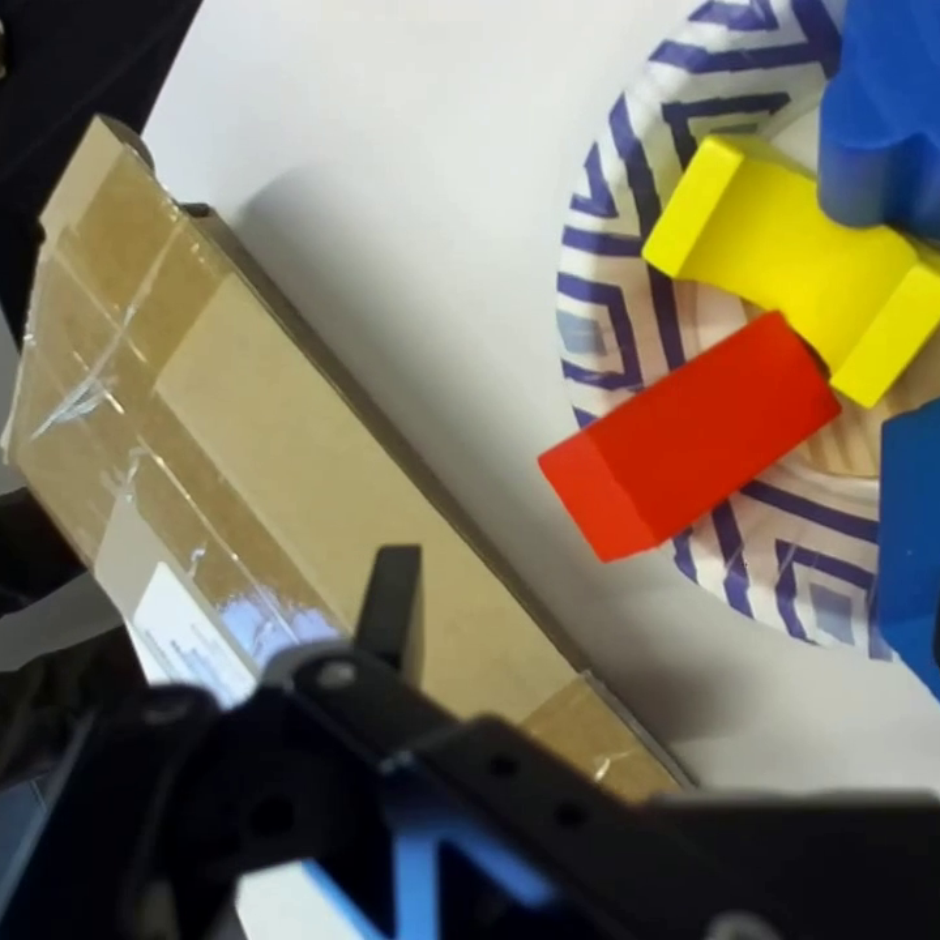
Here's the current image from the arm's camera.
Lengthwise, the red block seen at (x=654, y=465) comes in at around 6.3 centimeters.
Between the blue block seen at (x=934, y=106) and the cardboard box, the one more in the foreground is the blue block.
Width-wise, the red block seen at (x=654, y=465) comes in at 2.8 centimeters.
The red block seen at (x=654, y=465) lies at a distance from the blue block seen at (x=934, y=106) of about 8.2 centimeters.
